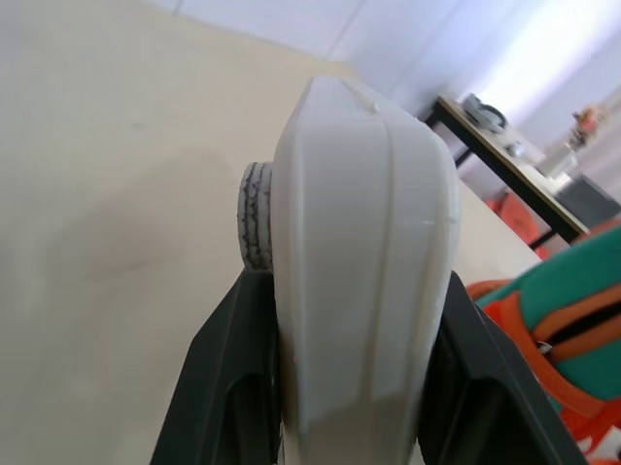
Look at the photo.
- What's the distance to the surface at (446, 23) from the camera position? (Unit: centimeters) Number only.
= 85.2
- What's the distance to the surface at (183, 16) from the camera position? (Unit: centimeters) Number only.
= 49.7
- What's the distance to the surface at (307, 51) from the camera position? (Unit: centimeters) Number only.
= 70.0
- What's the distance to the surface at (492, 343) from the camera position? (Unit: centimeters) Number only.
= 6.1
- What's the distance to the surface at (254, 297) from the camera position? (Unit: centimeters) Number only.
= 7.0
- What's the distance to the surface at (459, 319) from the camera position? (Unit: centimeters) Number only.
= 6.5
